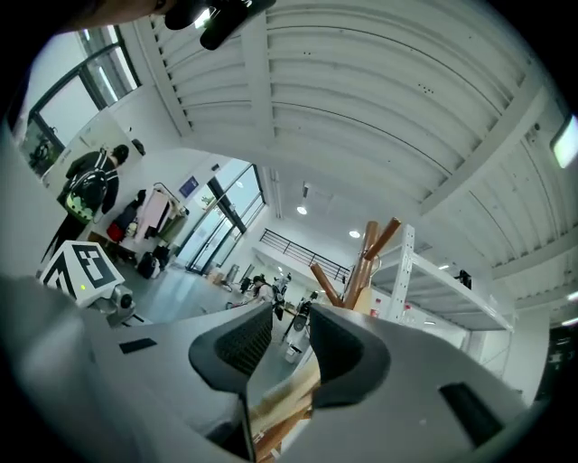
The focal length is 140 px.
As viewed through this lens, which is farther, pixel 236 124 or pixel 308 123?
pixel 236 124

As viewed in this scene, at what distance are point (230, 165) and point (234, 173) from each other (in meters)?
0.343

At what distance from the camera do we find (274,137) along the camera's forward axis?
141.2cm

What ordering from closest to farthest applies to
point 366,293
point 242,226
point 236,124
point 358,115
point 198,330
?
point 198,330
point 366,293
point 358,115
point 236,124
point 242,226

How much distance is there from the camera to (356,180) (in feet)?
4.206

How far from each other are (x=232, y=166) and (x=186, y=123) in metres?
2.341

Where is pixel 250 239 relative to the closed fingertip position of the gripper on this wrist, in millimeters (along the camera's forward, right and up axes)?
(5964, -1777, -182)

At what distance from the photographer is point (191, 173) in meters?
2.446

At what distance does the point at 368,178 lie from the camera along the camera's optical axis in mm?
1303

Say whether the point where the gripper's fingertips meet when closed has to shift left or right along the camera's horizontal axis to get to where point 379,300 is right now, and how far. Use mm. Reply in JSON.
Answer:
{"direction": "right", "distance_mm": 509}

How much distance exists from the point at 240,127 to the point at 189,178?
185.7cm

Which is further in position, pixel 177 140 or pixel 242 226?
pixel 242 226

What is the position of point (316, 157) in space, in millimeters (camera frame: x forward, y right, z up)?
(1417, 307, 870)

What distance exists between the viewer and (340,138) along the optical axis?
1120 millimetres

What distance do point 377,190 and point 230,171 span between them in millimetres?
4215

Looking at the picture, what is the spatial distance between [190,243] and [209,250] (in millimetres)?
901

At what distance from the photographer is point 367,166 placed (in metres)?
1.213

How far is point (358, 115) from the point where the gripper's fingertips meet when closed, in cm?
141.3

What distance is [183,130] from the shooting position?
180.3 centimetres

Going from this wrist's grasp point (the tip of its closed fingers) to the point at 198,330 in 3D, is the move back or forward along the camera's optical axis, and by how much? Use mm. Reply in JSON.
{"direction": "back", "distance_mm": 56}

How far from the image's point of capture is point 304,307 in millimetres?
3654

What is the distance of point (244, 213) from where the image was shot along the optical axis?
17.963 feet

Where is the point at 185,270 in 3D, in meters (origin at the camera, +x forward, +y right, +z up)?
(3.518, -3.206, -1.133)

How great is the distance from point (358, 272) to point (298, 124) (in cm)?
152.8

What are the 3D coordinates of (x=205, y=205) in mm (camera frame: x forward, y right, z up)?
(3650, -2520, 849)

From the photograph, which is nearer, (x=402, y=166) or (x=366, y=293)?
(x=366, y=293)

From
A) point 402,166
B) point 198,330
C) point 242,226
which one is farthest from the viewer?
point 242,226
